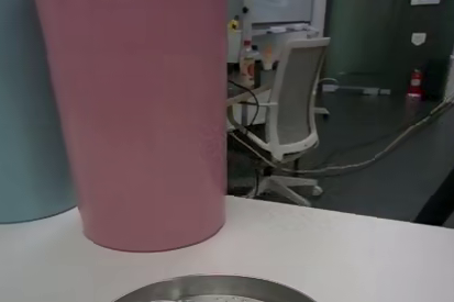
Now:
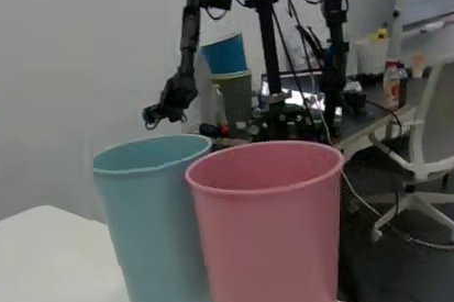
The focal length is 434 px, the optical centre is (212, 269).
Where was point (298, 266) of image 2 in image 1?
[185, 93]
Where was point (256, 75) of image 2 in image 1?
hidden
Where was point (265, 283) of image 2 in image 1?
[143, 118]
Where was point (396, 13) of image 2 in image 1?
[245, 9]
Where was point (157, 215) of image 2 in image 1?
out of view
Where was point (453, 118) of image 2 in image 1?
[301, 103]
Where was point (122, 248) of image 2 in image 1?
out of view
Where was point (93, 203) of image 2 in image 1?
out of view
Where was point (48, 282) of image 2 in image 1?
out of view
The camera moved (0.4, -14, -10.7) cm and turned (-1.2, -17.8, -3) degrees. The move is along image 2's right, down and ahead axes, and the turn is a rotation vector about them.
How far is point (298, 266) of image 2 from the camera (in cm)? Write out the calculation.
Same point in image 1: (185, 93)
Lens distortion: small
Corrected for the turn = (185, 93) rotated by (1.2, 17.8, 3) degrees = (333, 79)
Disparity in y = 79 - 266 = -187 px
Pixels from centre = 79 - 269 = -190 px
Depth = (focal length * move down - pixels from centre * move ahead) / disparity = (434 * (-14) - (-190) * (-10.7)) / (-187) = (-6076 - 2033) / (-187) = -8109 / (-187) = 43.4 cm
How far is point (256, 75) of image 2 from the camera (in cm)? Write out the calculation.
Same point in image 1: hidden, so can't triangulate
Estimated depth: about 238.5 cm
